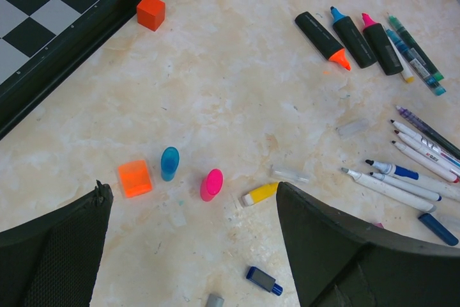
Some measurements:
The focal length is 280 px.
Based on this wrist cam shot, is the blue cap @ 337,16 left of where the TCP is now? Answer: No.
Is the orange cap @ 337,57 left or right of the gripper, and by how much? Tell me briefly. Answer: That's 0.182 metres right.
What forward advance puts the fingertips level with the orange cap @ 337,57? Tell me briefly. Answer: 0.241 metres more.
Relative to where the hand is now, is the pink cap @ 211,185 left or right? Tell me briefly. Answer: Right, as far as I can tell.
